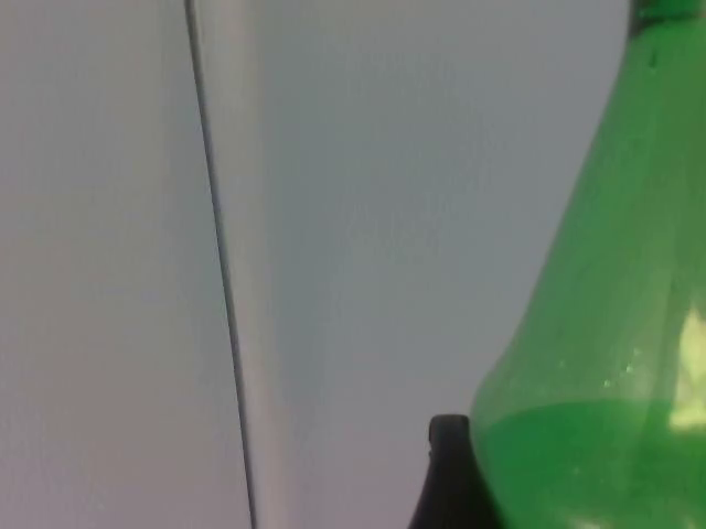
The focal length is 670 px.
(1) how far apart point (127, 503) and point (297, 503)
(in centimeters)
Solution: Best guess: 7 centimeters.
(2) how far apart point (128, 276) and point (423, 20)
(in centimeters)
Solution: Best guess: 13 centimeters.
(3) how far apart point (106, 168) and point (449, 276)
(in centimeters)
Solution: Best guess: 14 centimeters.
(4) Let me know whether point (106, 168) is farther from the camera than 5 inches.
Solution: Yes
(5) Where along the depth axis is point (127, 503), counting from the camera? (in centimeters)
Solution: That's 23 centimeters.
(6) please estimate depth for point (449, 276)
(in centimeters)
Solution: Around 28 centimeters.
